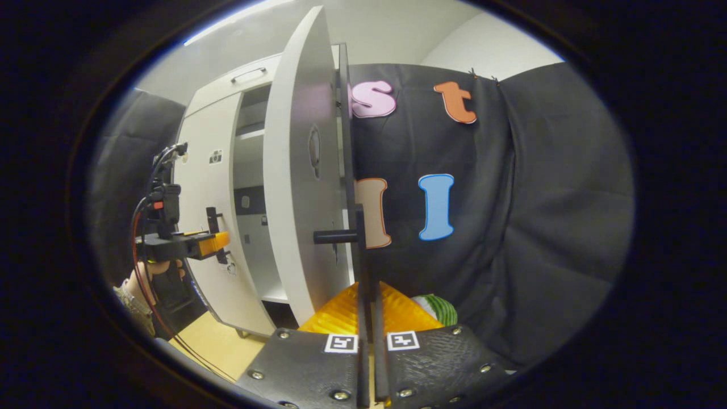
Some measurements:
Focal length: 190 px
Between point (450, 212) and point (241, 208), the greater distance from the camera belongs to point (450, 212).
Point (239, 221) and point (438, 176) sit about 33 inches from each other.
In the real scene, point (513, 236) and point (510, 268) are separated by 8 inches, point to point.
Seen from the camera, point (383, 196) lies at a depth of 27 inches.
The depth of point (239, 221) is 24 inches.
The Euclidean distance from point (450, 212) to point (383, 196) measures 12 inches.
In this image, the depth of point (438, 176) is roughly 27 inches.
